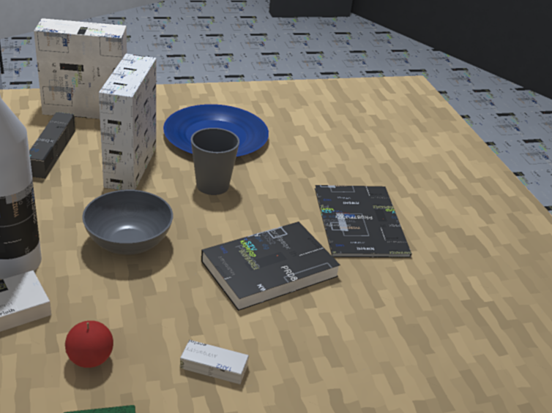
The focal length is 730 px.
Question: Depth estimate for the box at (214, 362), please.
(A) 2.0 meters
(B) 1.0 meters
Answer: B

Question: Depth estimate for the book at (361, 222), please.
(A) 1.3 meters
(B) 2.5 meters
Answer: A

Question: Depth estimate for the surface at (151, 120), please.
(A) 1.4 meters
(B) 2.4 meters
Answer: A

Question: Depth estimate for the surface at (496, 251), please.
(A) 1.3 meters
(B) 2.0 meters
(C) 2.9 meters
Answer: A

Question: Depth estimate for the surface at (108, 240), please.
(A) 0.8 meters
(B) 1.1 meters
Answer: B

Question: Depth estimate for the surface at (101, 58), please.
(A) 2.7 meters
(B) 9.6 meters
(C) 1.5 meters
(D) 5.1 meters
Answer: C

